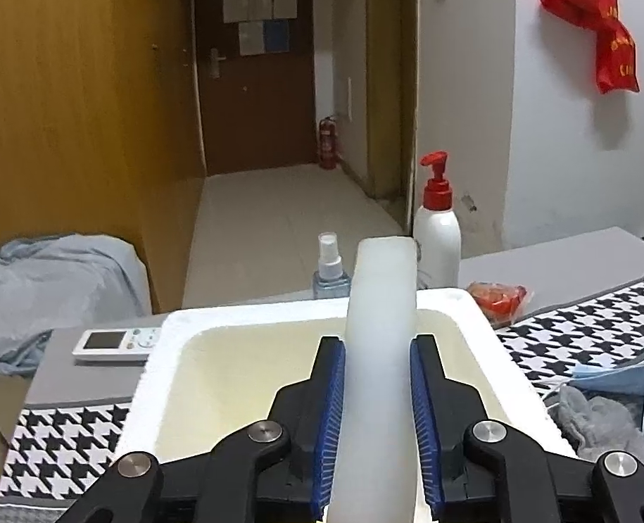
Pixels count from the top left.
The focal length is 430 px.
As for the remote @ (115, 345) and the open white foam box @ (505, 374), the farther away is the remote.
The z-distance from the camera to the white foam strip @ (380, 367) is 117 mm.
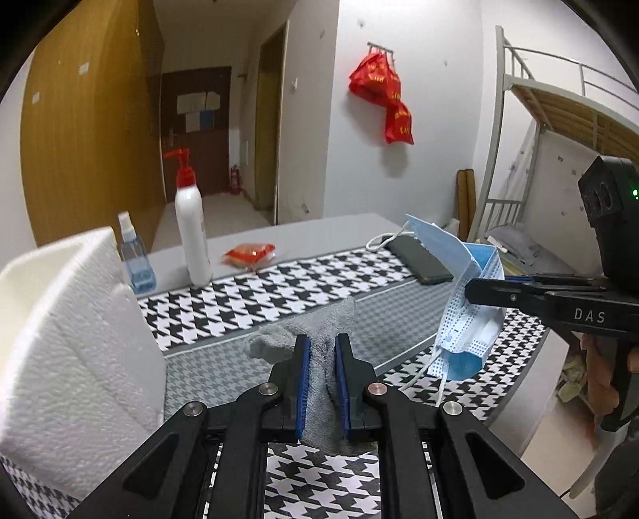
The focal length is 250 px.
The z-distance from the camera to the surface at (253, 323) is 290 mm.
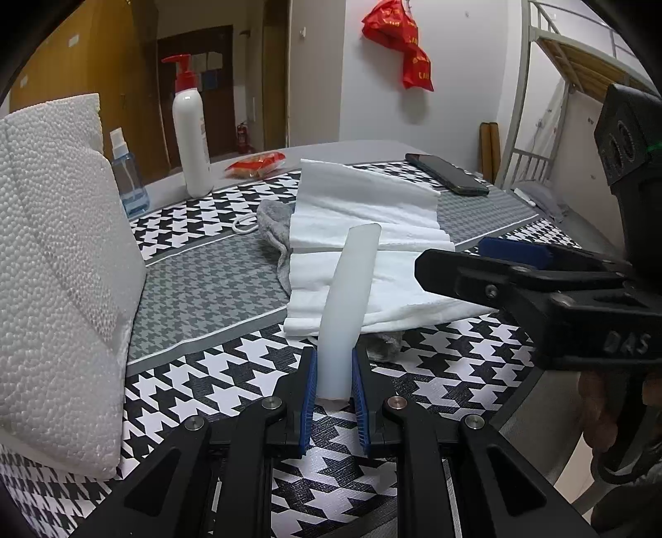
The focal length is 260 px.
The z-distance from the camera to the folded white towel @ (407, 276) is 156 mm.
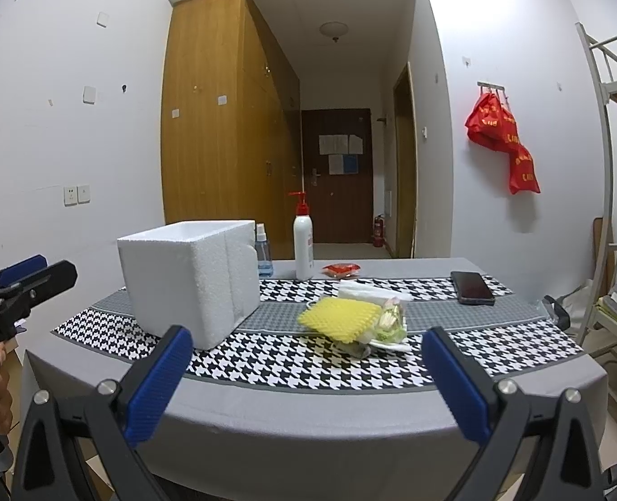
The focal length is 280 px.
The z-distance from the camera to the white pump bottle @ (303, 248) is 614 mm.
